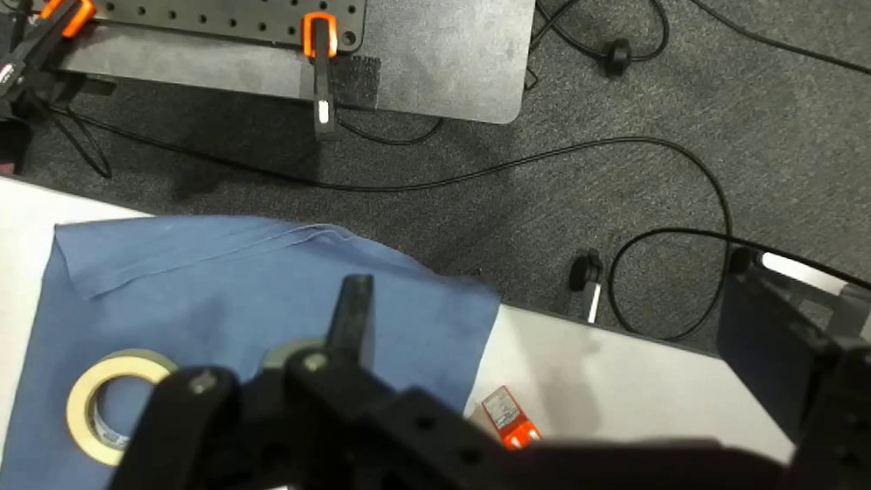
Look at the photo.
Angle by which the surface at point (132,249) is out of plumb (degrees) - 81 deg
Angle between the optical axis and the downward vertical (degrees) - 17 deg
